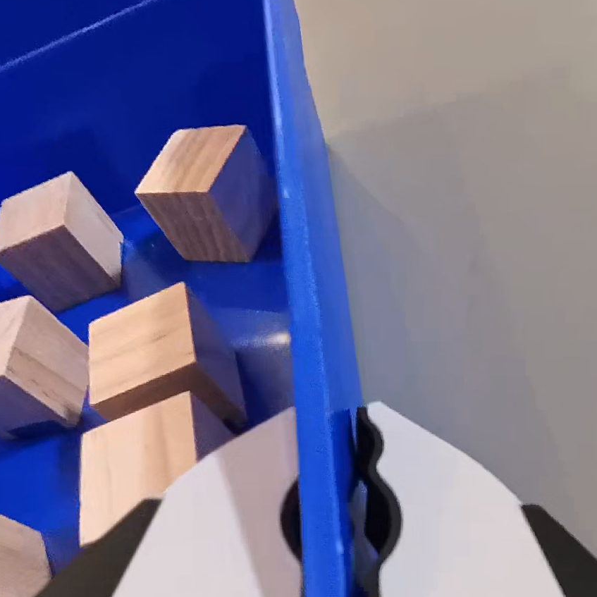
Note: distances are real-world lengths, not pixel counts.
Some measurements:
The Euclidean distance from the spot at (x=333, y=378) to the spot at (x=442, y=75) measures 24.3 centimetres.
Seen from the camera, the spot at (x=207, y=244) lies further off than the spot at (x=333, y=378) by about 15.3 centimetres.
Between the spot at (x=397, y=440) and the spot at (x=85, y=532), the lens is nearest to the spot at (x=397, y=440).
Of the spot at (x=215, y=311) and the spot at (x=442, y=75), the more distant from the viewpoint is the spot at (x=442, y=75).
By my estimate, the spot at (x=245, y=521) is 8.6 centimetres from the camera.
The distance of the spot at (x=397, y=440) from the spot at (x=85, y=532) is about 10.2 centimetres.
